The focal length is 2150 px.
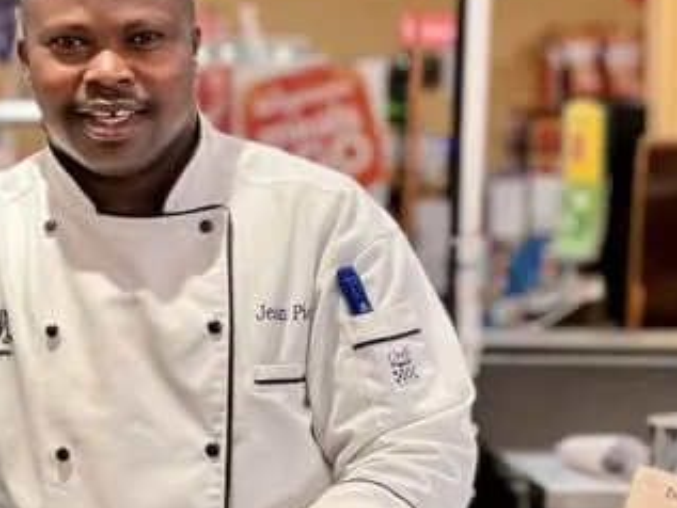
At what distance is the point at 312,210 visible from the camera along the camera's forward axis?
90.1 inches

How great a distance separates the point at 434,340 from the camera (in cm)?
228

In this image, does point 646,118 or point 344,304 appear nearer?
point 344,304

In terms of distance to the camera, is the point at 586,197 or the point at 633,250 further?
the point at 586,197

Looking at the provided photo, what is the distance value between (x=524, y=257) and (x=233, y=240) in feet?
24.6

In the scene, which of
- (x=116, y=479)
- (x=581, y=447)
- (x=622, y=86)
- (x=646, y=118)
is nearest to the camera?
(x=116, y=479)

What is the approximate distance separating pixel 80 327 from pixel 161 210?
15 centimetres

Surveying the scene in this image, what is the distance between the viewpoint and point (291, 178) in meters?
2.32

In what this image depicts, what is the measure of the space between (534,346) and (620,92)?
26.9ft

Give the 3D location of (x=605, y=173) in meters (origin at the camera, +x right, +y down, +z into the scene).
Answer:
(0.66, -0.20, 5.39)

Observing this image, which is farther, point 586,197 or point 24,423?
point 586,197

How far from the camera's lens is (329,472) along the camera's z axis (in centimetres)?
228

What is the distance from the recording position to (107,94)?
6.82ft

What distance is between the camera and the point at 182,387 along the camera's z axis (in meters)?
2.24

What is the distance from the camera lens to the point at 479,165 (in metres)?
4.25

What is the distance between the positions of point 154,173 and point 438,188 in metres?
8.85

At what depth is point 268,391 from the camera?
2235 millimetres

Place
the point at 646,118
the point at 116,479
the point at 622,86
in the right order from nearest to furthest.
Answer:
the point at 116,479 < the point at 646,118 < the point at 622,86

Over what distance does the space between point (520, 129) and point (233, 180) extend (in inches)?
416

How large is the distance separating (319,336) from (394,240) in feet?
0.46

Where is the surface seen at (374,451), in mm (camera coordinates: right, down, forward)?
(37, 203, 2213)

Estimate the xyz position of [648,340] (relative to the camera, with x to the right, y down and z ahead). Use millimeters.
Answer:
(652, 182, 4568)

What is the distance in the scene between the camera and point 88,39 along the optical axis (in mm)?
2112
